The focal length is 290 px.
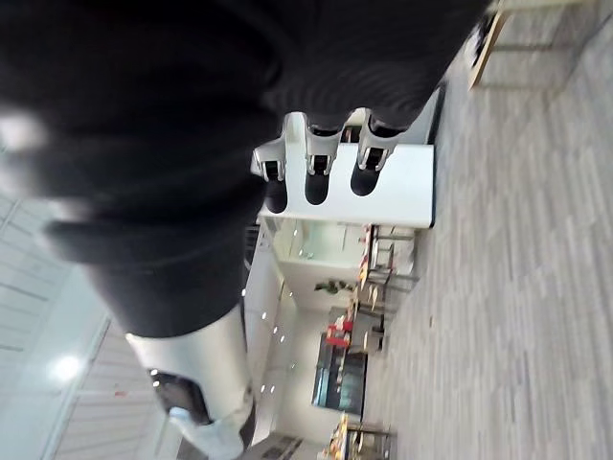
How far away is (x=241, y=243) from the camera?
2.64 inches

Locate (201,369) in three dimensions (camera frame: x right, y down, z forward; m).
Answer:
(-0.025, 0.032, 0.074)

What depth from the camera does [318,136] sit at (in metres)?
0.131

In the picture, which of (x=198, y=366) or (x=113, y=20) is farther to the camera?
(x=198, y=366)

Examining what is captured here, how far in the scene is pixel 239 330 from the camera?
0.079m

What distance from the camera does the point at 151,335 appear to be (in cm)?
6.6

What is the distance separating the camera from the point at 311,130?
0.422ft

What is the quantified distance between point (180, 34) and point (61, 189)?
29mm

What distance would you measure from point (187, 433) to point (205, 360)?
3.2 cm

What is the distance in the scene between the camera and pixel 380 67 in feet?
0.203

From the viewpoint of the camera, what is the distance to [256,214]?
6.5 centimetres

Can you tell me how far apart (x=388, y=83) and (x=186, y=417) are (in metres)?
0.101

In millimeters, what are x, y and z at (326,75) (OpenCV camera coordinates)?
(6, -35, 60)

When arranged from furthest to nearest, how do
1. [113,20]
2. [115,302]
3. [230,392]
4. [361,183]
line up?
1. [361,183]
2. [230,392]
3. [115,302]
4. [113,20]

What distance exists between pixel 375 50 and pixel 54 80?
54mm

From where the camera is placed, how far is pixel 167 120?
43 millimetres

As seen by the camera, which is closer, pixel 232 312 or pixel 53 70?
pixel 53 70

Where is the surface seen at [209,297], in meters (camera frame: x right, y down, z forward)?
(-0.020, 0.012, 0.064)

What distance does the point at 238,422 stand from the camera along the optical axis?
87 millimetres

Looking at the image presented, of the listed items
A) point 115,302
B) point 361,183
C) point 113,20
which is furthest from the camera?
point 361,183

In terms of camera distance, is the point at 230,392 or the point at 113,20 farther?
the point at 230,392

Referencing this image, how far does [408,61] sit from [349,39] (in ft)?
0.052

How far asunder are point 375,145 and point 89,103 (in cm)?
11.5
